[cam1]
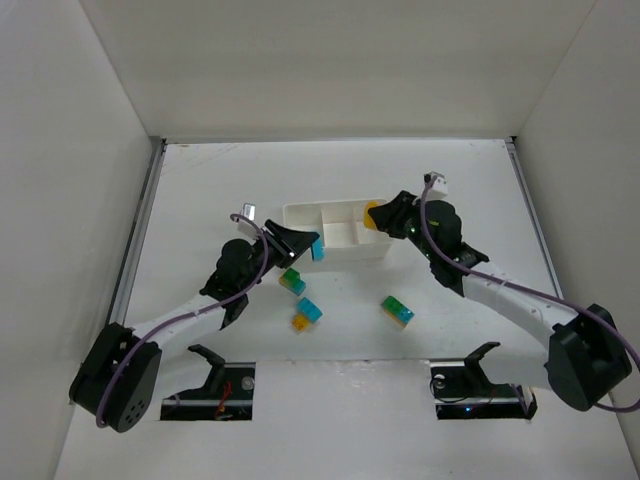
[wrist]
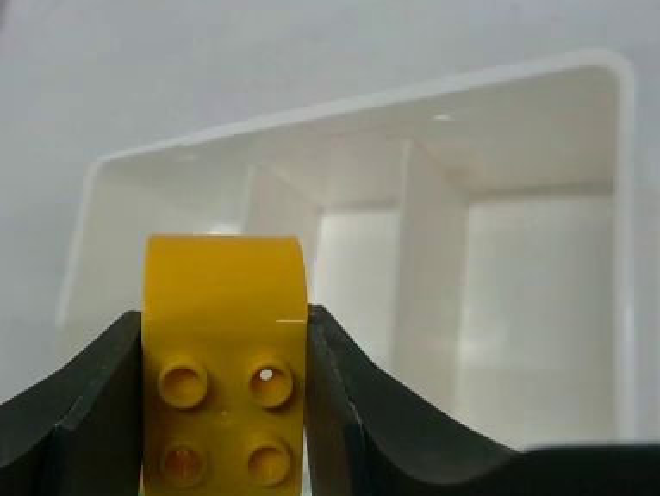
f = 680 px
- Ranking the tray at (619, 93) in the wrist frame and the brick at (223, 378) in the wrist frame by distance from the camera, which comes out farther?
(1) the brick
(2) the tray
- 2
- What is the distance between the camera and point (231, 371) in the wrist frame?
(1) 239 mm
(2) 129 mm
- 2
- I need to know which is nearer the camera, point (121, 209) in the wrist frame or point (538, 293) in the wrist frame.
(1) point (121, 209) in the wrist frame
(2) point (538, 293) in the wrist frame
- 2
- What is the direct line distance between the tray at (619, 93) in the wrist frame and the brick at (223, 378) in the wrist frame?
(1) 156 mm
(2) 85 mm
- 1
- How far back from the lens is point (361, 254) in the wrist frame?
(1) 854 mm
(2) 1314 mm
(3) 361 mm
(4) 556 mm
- 3
